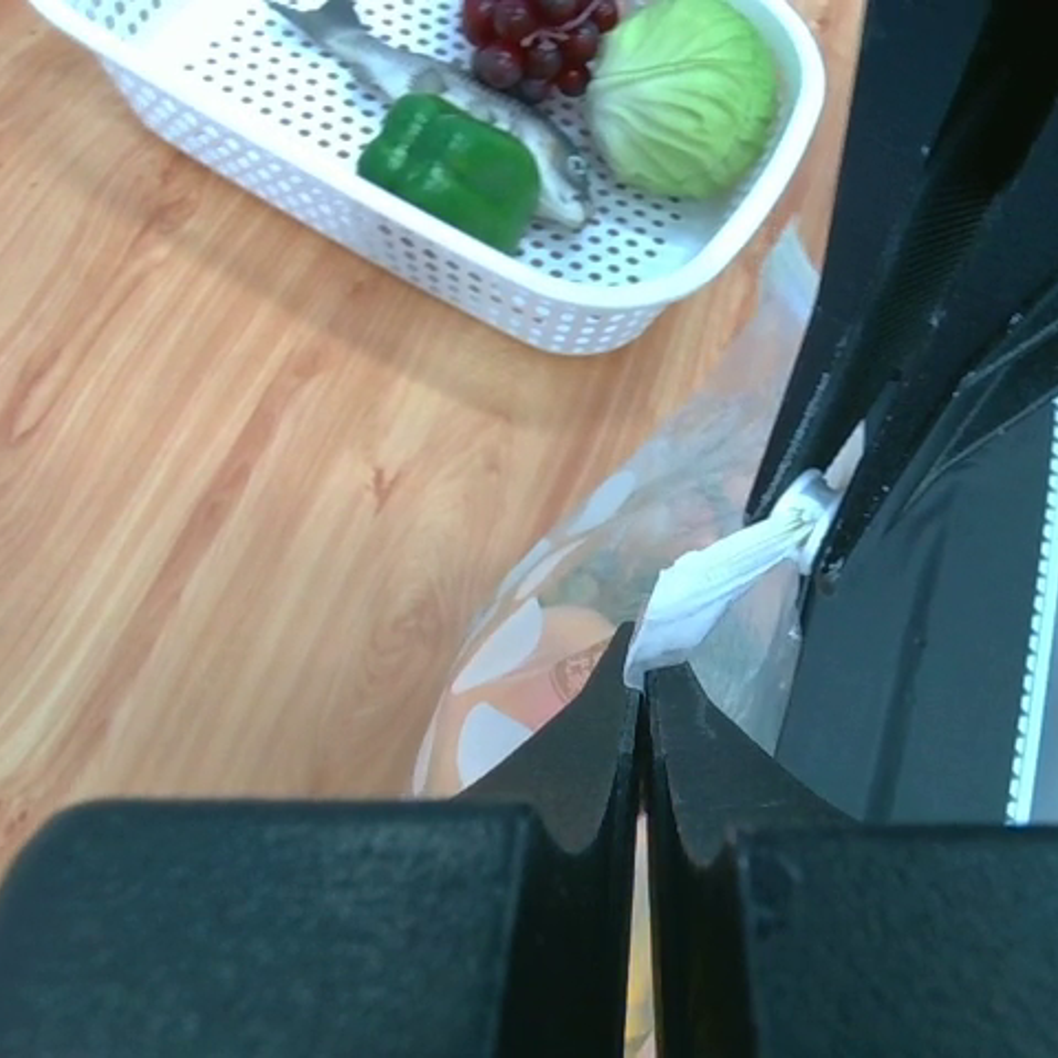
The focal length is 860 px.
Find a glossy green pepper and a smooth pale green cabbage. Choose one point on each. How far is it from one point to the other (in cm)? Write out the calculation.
Glossy green pepper: pixel (466, 170), depth ≈ 36.5 cm
Smooth pale green cabbage: pixel (682, 98), depth ≈ 41.3 cm
Offset across the image ≈ 10.9 cm
Depth offset = 41.3 - 36.5 = 4.8 cm
Straight-line distance = sqrt(offset across the image^2 + depth offset^2) = sqrt(10.9^2 + 4.8^2) = 11.9 cm
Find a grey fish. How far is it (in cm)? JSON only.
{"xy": [393, 71], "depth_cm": 45.1}
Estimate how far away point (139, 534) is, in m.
0.372
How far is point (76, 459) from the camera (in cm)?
37.7
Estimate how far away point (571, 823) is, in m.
0.072
